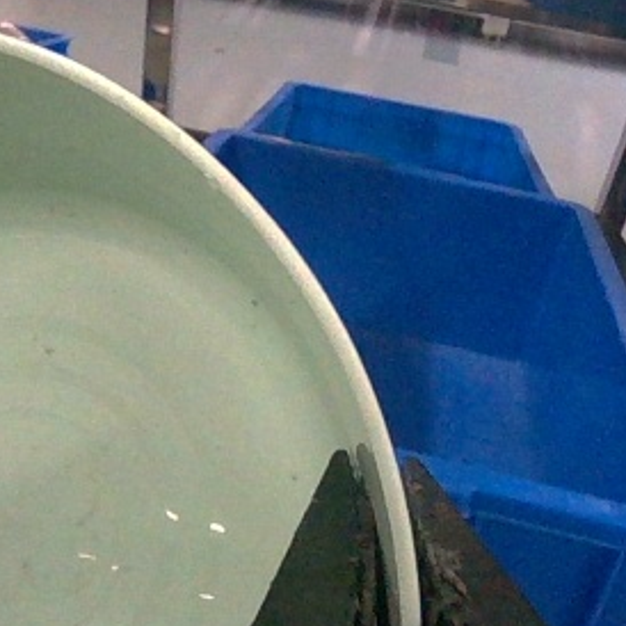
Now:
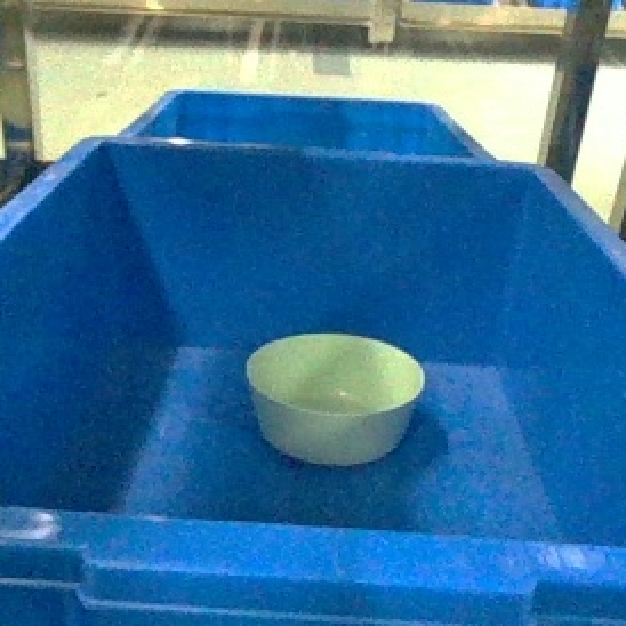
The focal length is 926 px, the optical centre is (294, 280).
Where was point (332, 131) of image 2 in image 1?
[424, 136]
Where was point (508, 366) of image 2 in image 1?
[529, 365]
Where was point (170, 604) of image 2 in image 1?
hidden
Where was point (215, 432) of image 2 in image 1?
hidden
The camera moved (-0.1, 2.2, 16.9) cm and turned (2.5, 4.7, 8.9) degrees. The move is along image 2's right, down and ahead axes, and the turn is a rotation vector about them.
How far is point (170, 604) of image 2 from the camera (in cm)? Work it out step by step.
Match in image 1: hidden, so can't triangulate
Depth ~ 24.1 cm
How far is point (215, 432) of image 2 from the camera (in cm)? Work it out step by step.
Match in image 1: hidden, so can't triangulate
Depth ~ 61.7 cm
